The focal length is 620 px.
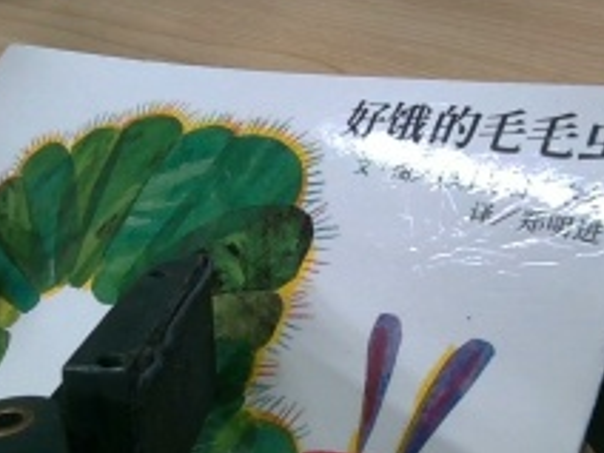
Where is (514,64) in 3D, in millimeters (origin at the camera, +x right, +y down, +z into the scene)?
(62, -47, 180)

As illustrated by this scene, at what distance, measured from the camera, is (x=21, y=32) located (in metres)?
0.320

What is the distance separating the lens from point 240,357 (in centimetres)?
9.4

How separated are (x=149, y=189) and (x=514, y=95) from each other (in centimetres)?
7.0

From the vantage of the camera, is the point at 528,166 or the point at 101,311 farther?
the point at 101,311

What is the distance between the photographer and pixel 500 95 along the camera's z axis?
0.092 metres

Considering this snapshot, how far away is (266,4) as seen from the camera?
9.88 inches

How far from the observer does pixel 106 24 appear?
0.956ft

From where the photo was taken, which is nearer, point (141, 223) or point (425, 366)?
point (425, 366)

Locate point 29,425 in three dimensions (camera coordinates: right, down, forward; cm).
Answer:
(-2.7, 2.0, 6.2)

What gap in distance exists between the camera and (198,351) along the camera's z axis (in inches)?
3.32

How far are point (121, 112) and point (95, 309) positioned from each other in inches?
2.02

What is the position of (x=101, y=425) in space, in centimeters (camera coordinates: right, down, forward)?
(-2.1, 2.1, 6.5)

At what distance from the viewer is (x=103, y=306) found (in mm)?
112

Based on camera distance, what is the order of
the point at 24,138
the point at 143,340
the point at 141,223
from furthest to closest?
1. the point at 24,138
2. the point at 141,223
3. the point at 143,340

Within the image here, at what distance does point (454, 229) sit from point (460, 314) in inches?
0.48

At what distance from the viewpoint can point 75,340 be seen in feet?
0.365

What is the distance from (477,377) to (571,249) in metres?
0.020

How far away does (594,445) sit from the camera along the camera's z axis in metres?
0.079

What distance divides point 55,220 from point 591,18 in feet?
0.514

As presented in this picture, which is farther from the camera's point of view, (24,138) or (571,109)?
(24,138)

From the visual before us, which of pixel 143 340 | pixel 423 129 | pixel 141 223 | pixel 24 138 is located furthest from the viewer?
pixel 24 138
